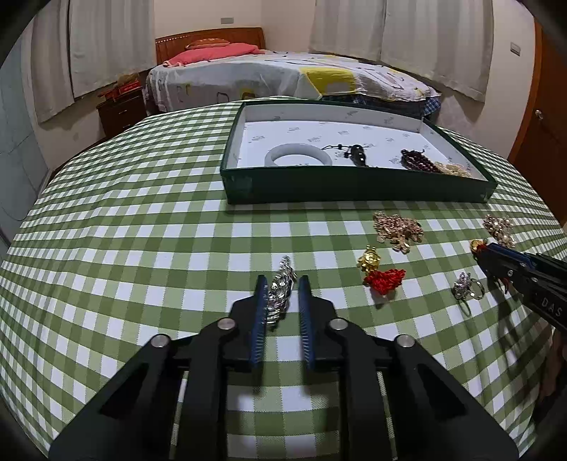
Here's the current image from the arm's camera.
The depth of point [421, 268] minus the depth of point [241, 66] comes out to -17 inches.
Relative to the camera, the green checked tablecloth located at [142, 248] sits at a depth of 6 inches.
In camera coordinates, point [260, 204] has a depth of 7 inches.
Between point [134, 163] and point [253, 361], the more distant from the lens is point [134, 163].
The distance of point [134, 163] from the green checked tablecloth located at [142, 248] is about 7 inches.
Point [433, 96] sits 41 inches from the camera.
